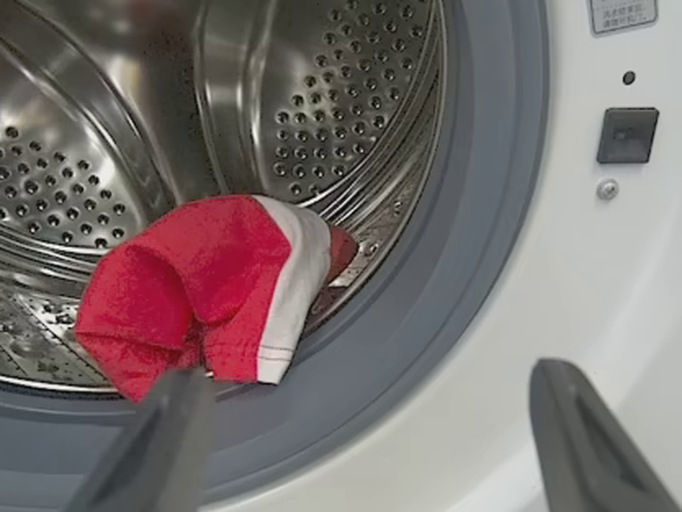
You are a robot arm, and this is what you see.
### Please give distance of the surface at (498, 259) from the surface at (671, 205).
The surface at (498, 259) and the surface at (671, 205) are 7.6 centimeters apart.

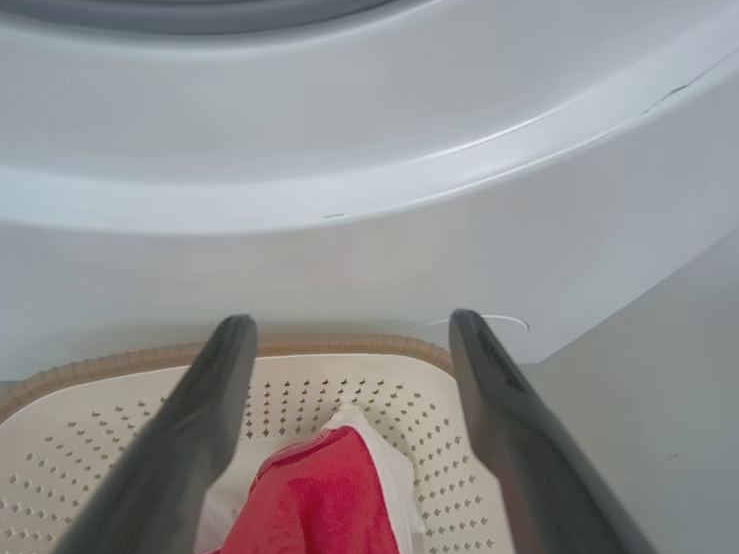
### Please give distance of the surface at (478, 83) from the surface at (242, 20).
The surface at (478, 83) and the surface at (242, 20) are 8.7 centimeters apart.

